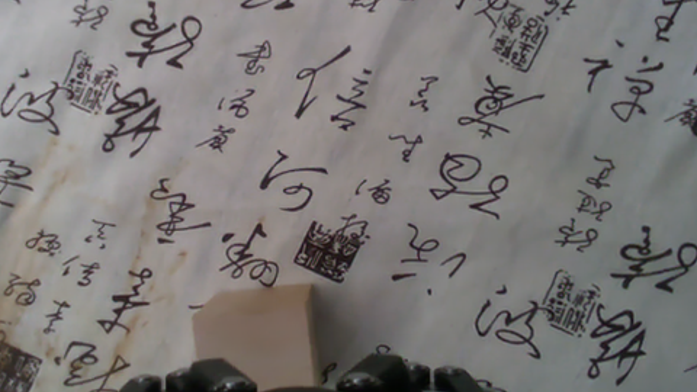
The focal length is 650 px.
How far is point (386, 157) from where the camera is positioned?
0.370 metres

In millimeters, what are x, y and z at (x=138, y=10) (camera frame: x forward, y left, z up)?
(366, 119, 105)

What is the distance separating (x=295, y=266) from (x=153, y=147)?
10.6 cm

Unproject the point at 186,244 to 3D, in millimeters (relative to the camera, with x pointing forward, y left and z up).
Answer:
(369, 92, -28)

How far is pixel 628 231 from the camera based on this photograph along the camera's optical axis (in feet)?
1.203

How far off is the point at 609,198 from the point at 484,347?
106 millimetres

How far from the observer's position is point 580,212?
36.7 cm

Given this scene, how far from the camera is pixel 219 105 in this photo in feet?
1.203

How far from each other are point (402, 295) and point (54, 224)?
0.204 meters

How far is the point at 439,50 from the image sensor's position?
366 mm

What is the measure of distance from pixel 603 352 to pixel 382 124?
0.173m

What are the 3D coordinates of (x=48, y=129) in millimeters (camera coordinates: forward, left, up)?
(368, 172, 38)

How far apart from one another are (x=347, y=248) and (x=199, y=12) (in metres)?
0.158

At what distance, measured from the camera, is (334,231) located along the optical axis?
0.368 metres

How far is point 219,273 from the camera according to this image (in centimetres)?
37.1

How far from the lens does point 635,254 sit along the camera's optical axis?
1.205 ft

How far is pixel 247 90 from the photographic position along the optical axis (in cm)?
36.6

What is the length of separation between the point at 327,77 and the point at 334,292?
121mm
